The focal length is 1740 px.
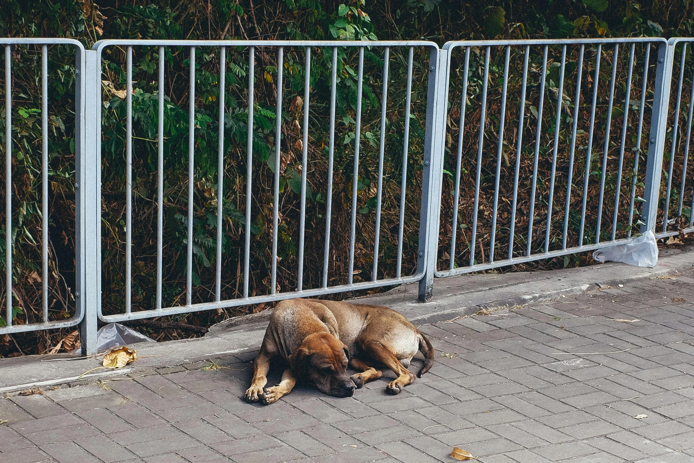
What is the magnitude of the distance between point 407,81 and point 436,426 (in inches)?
140

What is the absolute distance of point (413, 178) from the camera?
16.4 m

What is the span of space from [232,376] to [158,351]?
0.80m

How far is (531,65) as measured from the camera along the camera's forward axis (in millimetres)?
17500

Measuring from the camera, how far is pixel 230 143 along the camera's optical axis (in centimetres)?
1266

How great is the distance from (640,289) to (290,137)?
318 cm

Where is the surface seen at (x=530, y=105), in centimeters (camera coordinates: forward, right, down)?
(1731, 183, -125)

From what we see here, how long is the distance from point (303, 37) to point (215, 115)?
60.4 inches

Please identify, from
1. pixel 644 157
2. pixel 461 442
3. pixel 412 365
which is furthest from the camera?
pixel 644 157

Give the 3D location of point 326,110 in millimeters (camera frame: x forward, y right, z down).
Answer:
(15109, -177, -1052)

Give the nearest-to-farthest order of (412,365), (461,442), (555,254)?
(461,442) < (412,365) < (555,254)

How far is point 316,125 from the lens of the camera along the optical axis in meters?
15.1

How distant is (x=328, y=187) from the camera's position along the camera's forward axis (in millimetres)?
11672

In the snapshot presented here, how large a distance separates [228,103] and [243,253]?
169cm

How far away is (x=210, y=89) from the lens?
13555mm

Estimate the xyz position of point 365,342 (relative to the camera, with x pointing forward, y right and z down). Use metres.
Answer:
(10.64, 0.11, 0.68)

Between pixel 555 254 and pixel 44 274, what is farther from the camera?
pixel 555 254

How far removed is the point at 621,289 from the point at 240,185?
326cm

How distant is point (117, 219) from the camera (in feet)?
45.0

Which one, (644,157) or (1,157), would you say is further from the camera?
(644,157)

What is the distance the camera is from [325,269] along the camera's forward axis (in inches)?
465

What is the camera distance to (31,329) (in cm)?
991

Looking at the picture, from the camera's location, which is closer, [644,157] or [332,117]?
[332,117]
